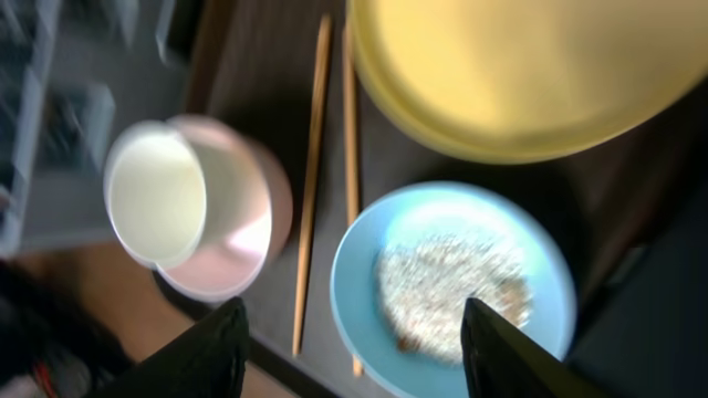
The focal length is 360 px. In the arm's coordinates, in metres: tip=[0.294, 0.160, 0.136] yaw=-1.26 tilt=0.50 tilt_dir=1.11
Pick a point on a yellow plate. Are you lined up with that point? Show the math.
Yellow plate: pixel (512, 81)
Spot straight below the gripper: (432, 236)
Offset right in the image ~ 0.042 m
Offset up in the image ~ 0.092 m
Image right, in the arm's axes = (cos(yaw), sin(yaw)) = (cos(-1.26), sin(-1.26)) = (0.306, -0.952)
Image up, in the arm's axes = (-sin(yaw), cos(yaw)) = (0.952, 0.306)
Move = offset right * image right + offset up * image up = 0.042 * (0.306, -0.952) + 0.092 * (0.952, 0.306) = (0.100, -0.012) m
New position = tip + move = (0.294, 0.160) + (0.100, -0.012) = (0.394, 0.148) m
Length of the move = sqrt(0.100**2 + (-0.012)**2) = 0.101 m
Lined up (within 0.02 m)? 0.101 >= 0.02, so no
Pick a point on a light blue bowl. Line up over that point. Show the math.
Light blue bowl: pixel (431, 205)
Spot straight below the gripper: (432, 236)
Offset right in the image ~ 0.000 m
Offset up in the image ~ 0.020 m
Image right, in the arm's axes = (cos(yaw), sin(yaw)) = (cos(-1.26), sin(-1.26)) = (0.306, -0.952)
Image up, in the arm's axes = (-sin(yaw), cos(yaw)) = (0.952, 0.306)
Move = offset right * image right + offset up * image up = 0.000 * (0.306, -0.952) + 0.020 * (0.952, 0.306) = (0.019, 0.006) m
New position = tip + move = (0.294, 0.160) + (0.019, 0.006) = (0.313, 0.166) m
Length of the move = sqrt(0.019**2 + 0.006**2) = 0.01992 m
Lined up before moving (within 0.02 m)? 0.01992 < 0.02, so yes
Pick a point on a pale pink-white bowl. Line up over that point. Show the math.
Pale pink-white bowl: pixel (215, 275)
Spot straight below the gripper: (432, 236)
Offset right in the image ~ -0.134 m
Offset up in the image ~ -0.029 m
Image right, in the arm's axes = (cos(yaw), sin(yaw)) = (cos(-1.26), sin(-1.26)) = (0.306, -0.952)
Image up, in the arm's axes = (-sin(yaw), cos(yaw)) = (0.952, 0.306)
Move = offset right * image right + offset up * image up = -0.134 * (0.306, -0.952) + (-0.029) * (0.952, 0.306) = (-0.069, 0.119) m
New position = tip + move = (0.294, 0.160) + (-0.069, 0.119) = (0.225, 0.279) m
Length of the move = sqrt((-0.069)**2 + 0.119**2) = 0.138 m
Lined up before moving (within 0.02 m)? 0.138 >= 0.02, so no
